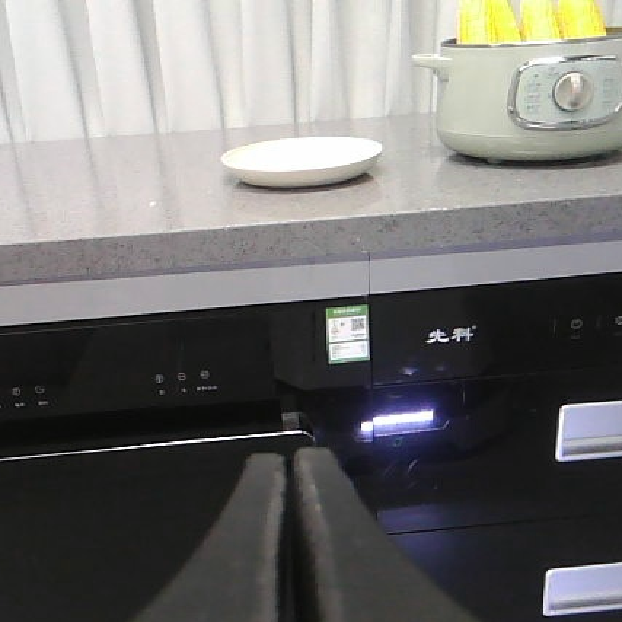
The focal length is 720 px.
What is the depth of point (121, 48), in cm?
122.9
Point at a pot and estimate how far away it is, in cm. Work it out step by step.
Pixel: (533, 101)
Edge pixels: (544, 43), (552, 159)
Span in pixels = sqrt((552 - 544)^2 + (159 - 43)^2) = 116 px
Physical span: about 12.3 cm
Distance = focal length * physical span / span in pixels = 720 * 12.3 / 116 = 76.3 cm
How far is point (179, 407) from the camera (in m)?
0.79
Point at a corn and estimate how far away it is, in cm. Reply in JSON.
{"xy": [541, 28], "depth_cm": 91.6}
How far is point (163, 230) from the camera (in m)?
0.71
